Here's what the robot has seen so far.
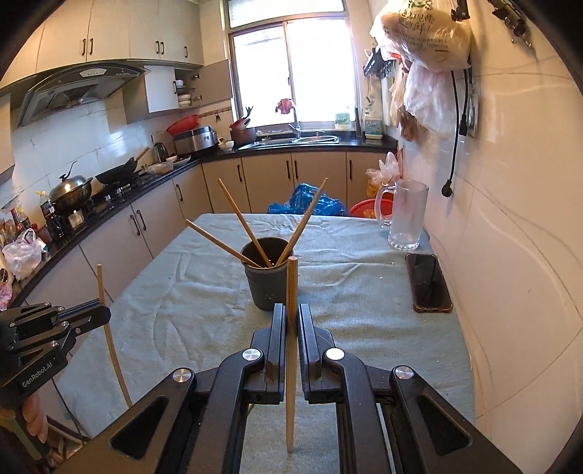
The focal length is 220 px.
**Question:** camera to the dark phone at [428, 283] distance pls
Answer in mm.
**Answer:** 369 mm

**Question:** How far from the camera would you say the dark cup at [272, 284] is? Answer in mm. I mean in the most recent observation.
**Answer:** 335 mm

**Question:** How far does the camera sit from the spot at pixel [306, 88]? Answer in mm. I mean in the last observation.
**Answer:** 1609 mm

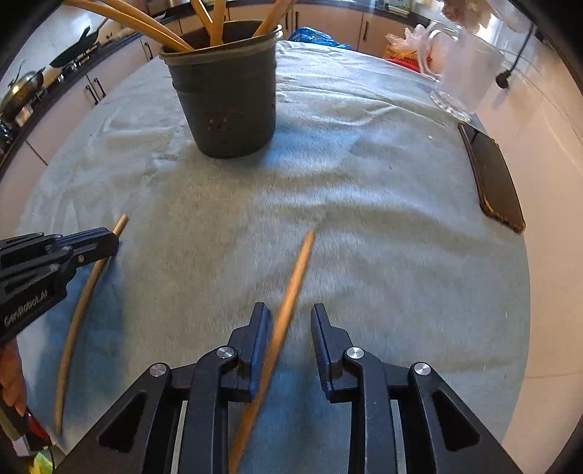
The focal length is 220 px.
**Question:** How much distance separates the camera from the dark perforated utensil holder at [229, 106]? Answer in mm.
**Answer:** 122 mm

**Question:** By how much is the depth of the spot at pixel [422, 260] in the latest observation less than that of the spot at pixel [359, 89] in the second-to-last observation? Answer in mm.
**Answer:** 1288 mm

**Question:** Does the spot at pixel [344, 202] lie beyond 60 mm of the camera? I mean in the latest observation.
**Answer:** yes

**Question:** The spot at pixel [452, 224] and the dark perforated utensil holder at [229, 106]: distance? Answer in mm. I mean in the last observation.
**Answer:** 195 mm

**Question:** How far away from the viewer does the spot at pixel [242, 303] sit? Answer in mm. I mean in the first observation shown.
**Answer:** 394 mm

